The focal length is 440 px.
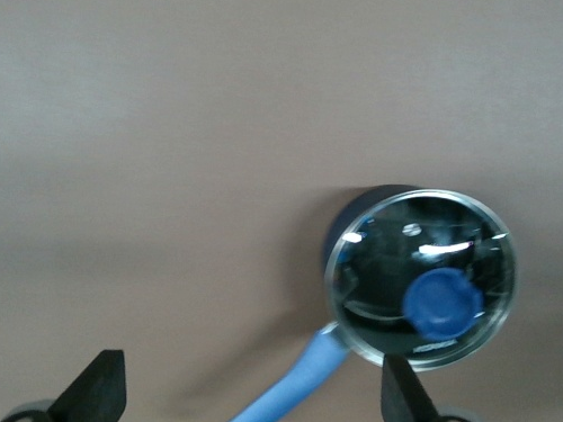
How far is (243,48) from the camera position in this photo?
0.43 m

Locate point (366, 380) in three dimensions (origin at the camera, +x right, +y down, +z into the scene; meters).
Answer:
(0.096, 0.192, 0.488)

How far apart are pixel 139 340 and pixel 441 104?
1.337 feet

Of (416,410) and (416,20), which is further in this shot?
(416,20)

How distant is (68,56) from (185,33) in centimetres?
11.8

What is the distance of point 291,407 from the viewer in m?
0.39

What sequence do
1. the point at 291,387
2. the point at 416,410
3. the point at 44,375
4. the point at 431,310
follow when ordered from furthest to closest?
1. the point at 44,375
2. the point at 291,387
3. the point at 431,310
4. the point at 416,410

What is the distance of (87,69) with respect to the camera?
429 millimetres

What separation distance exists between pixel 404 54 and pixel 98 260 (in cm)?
38.1

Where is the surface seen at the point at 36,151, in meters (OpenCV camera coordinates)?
(-0.248, -0.060, 0.440)

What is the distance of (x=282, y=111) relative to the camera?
0.44m

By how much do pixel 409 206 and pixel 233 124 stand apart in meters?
0.19

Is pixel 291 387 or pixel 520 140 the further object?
pixel 520 140

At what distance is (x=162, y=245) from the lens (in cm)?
45.9

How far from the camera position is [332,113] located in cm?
44.3

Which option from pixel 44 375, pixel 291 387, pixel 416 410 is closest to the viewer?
pixel 416 410

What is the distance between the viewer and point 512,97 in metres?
0.45

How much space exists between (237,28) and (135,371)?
380 millimetres

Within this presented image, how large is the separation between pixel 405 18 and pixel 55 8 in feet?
1.12

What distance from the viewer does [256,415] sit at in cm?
38.5

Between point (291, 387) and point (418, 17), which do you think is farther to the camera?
point (418, 17)

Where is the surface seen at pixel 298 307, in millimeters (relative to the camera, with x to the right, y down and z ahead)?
(19, 105, 474)

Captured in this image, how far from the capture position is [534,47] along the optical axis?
44.0 centimetres
